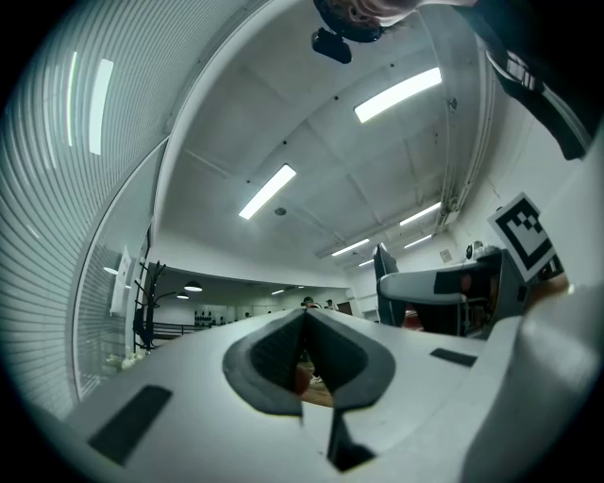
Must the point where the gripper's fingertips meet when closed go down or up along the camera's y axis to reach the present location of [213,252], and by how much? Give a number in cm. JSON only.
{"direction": "down", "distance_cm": 19.9}

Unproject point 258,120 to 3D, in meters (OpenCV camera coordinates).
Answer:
(-0.641, -1.741, 1.627)

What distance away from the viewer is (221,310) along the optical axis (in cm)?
557.5

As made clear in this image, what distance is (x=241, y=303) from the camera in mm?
5766

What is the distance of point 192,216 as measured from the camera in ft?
8.553

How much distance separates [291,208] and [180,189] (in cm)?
256.7

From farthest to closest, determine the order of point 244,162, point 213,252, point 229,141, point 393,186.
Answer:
point 393,186, point 213,252, point 244,162, point 229,141

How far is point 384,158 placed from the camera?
2.531m

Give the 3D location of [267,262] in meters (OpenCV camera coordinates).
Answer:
(-0.952, 0.607, 3.758)

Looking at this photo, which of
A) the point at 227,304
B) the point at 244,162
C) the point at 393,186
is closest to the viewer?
the point at 244,162

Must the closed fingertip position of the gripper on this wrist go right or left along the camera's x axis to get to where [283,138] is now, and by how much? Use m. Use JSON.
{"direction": "left", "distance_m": 0.305}

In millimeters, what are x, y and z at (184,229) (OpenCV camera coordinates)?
(-2387, -219, 2372)

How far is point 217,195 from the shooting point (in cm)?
273.5

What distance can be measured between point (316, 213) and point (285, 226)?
1028 mm

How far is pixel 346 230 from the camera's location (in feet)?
16.268

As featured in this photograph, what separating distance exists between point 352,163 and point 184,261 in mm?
3815

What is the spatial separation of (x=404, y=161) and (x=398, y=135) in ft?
2.548

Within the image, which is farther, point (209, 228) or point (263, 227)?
point (263, 227)

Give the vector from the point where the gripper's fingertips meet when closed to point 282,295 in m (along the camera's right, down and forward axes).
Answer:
(-0.970, 2.627, 6.431)

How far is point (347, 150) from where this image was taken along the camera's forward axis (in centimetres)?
235.0

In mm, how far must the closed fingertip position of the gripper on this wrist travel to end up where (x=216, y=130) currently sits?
2622

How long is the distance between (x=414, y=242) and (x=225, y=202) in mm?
7033

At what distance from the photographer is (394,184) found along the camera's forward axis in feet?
10.561

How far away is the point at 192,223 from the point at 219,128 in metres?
1.955

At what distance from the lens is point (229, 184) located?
2564 millimetres

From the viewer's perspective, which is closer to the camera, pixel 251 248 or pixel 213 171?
pixel 213 171
